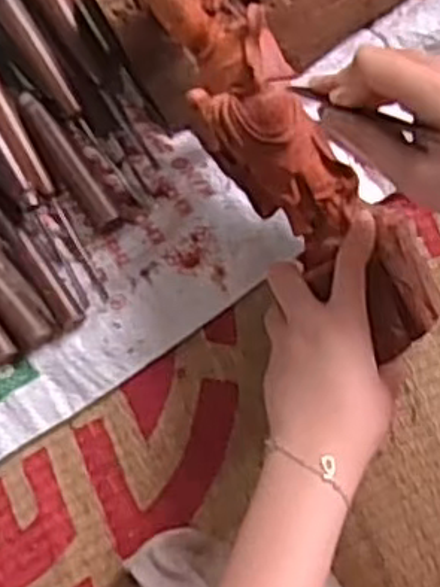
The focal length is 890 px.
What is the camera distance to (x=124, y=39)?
57.0 centimetres

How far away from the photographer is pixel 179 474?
598 millimetres

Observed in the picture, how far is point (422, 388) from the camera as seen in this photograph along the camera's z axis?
583mm

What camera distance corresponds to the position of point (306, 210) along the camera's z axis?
1.744 ft

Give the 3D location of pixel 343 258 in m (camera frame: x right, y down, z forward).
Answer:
(0.070, -0.020, 0.499)

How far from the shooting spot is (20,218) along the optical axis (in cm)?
61.0

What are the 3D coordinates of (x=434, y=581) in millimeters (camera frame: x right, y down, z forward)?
(139, 186, 573)

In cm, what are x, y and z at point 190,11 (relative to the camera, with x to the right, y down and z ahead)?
(-1.7, -16.3, 51.6)

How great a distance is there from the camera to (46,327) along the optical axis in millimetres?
603

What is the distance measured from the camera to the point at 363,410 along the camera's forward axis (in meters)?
0.473

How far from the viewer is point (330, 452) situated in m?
0.451

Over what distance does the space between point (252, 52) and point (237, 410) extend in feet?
0.766

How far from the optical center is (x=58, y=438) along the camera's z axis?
0.603m

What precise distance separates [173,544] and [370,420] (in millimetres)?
171
